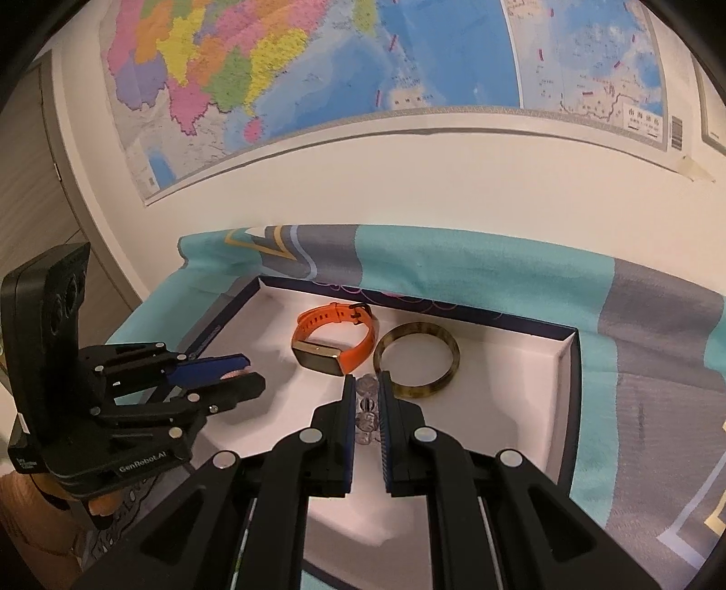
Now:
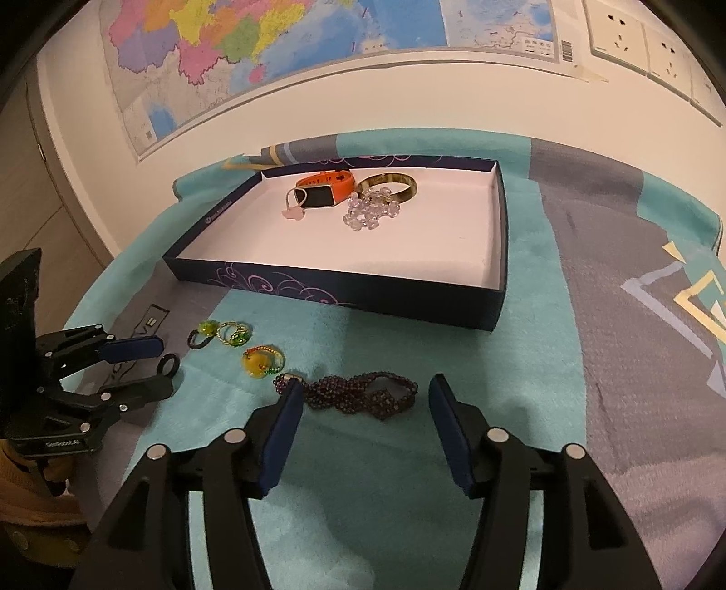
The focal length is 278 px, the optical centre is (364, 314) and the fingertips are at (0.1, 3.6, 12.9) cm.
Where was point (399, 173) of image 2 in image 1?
[438, 325]
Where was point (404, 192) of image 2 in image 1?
[441, 380]
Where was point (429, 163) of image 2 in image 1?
[482, 319]
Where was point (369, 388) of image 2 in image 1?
out of view
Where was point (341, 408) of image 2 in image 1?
out of view
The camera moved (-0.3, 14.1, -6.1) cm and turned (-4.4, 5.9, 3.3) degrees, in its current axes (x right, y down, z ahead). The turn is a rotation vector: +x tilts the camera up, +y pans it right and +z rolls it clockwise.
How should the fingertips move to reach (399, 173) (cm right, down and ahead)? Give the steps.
Match in image 1: (438, 325)
Lens distortion: too large to triangulate
Depth by eye ≈ 26.9 cm
Right of the camera ≈ 3.7 cm
Down from the camera ≈ -15.0 cm
Offset = (right, down, depth) - fingertips = (3.7, -15.0, 26.9) - (0.1, 3.6, 12.9) = (3.6, -18.6, 14.0) cm
If I closed now, would that point be between the fingertips? no
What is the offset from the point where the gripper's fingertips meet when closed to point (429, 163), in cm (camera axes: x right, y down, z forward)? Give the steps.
Match in image 1: (482, 319)
Lens distortion: too large to triangulate
Depth by eye ≈ 25.1 cm
Right of the camera ≈ 6.7 cm
Down from the camera ≈ -15.6 cm
Offset = (right, down, depth) - fingertips = (6.7, -15.6, 25.1) - (0.1, 3.6, 12.9) = (6.6, -19.2, 12.2) cm
If I closed now, would that point be between the fingertips? no
